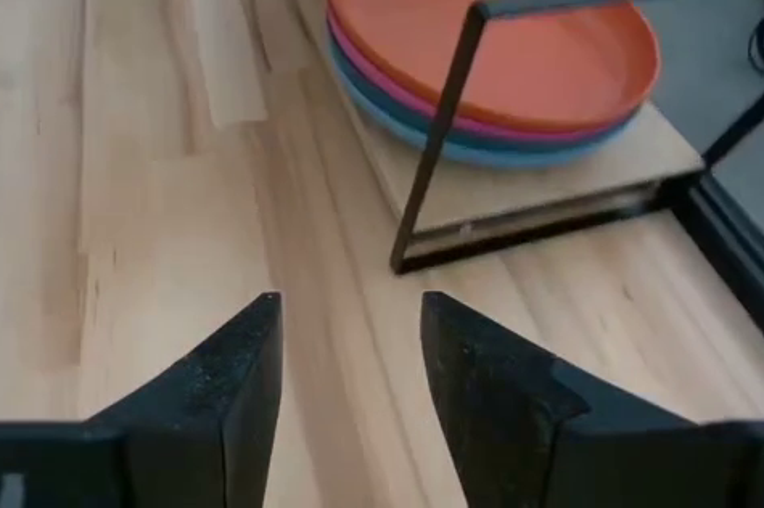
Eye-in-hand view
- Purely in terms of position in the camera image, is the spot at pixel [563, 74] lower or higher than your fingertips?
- Higher.
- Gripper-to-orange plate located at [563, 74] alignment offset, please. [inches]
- Right by 5.5 in; up by 1.1 in.
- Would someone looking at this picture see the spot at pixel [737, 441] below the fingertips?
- Yes.
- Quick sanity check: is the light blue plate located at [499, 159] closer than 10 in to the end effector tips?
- Yes.
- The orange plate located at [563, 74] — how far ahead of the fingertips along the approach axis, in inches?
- 8.9 in.
